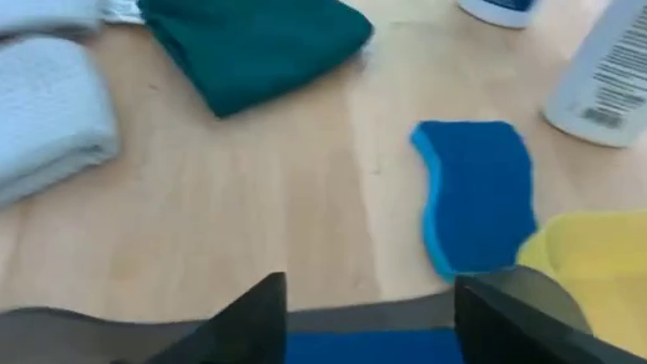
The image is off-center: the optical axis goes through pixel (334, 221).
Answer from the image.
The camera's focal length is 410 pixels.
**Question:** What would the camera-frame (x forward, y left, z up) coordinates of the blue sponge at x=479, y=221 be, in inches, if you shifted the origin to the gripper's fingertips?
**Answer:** 4.6, -2.8, 0.8

